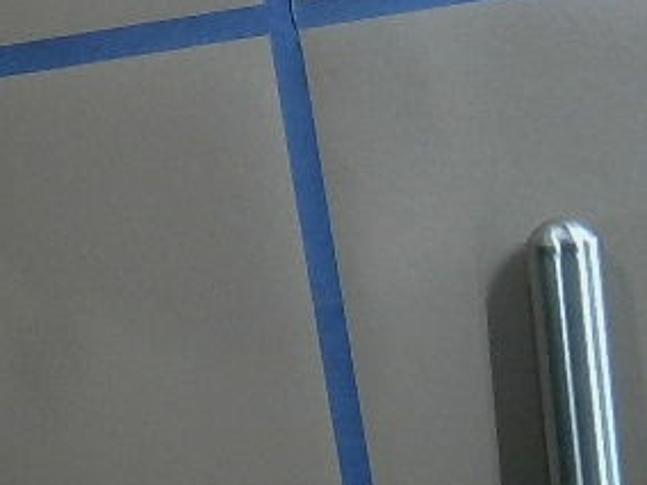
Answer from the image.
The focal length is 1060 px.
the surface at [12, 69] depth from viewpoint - 34 cm
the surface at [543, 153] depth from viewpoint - 35 cm
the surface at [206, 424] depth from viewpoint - 34 cm
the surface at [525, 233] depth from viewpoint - 35 cm
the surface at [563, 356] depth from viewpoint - 33 cm
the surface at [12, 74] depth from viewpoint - 34 cm
